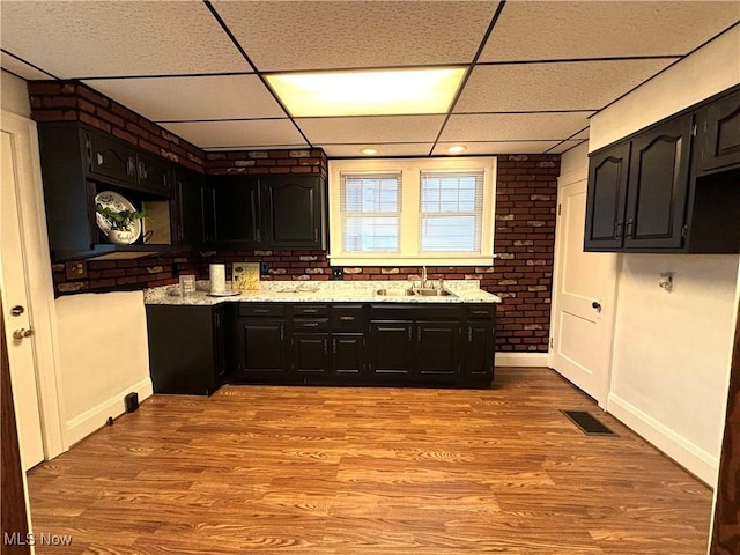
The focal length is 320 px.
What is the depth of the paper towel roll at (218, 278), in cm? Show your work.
Endpoints: (217, 263), (217, 293)
True span: about 30.9 cm
Span in the image = 293 - 263 = 30 px
Distance = focal length * true span / span in the image = 320 * 30.9 / 30 = 329.6 cm
